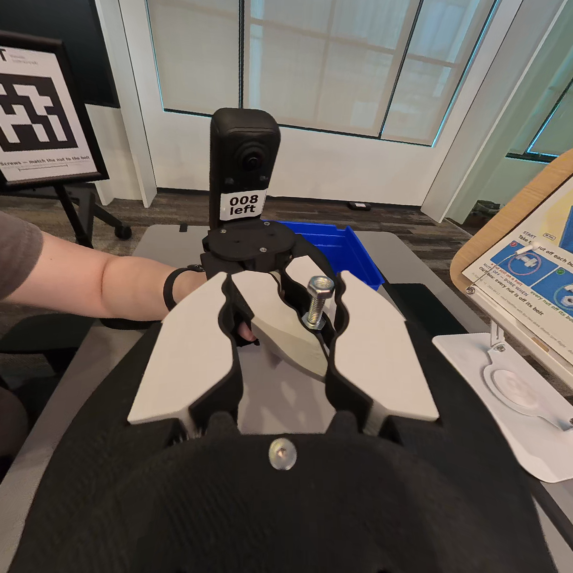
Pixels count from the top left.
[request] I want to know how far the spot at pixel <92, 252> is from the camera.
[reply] 14 inches
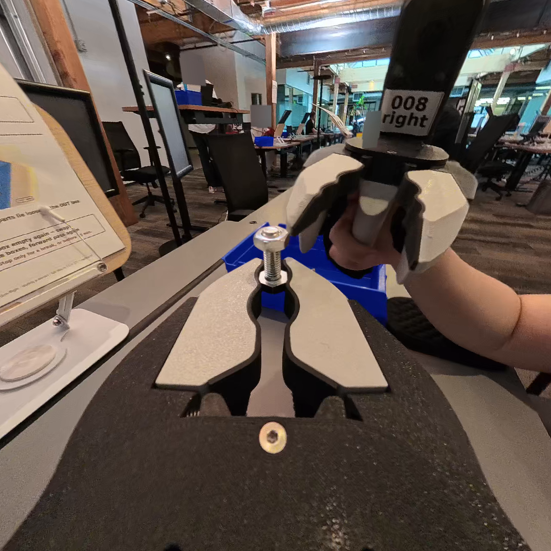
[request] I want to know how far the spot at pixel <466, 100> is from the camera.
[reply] 51 inches
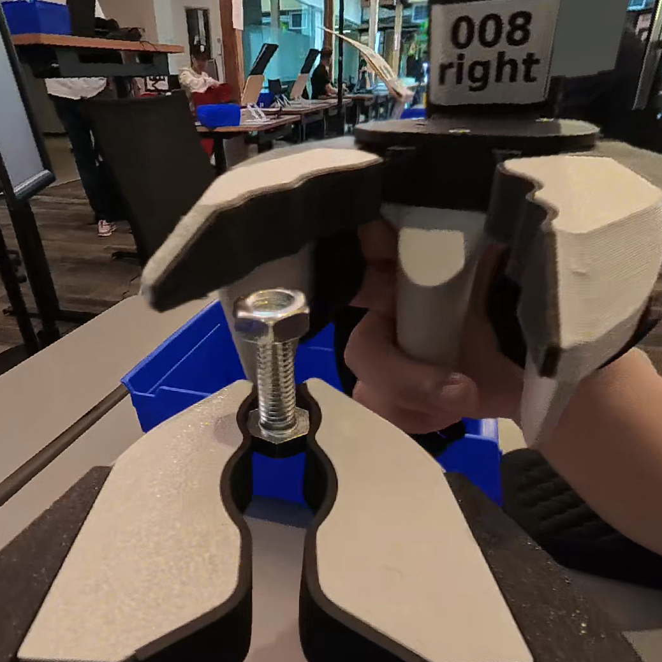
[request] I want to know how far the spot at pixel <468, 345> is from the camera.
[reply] 8 inches
